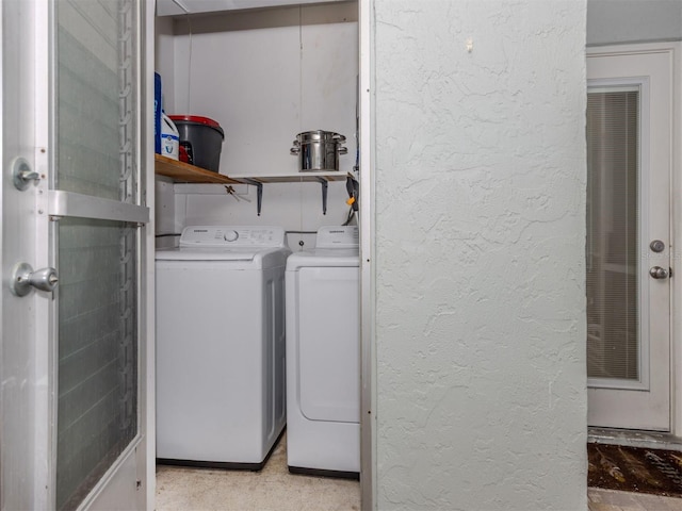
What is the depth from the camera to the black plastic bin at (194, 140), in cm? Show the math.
Edge pixels: (199, 115), (199, 167)
Physical size parallel to the image plane ≈ 26.7 cm
Apparent size = 167 − 115 = 52 px
Focal length ≈ 430 px
Distance from the camera = focal length × physical size / apparent size = 430 × 26.7 / 52 = 220.8 cm
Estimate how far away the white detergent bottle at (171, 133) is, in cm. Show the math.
Edge pixels: (163, 112), (177, 160)
Physical size parallel to the image plane ≈ 22.6 cm
Apparent size = √((177 − 163)² + (160 − 112)²) = 50 px
Distance from the camera = focal length × physical size / apparent size = 430 × 22.6 / 50 = 194.4 cm
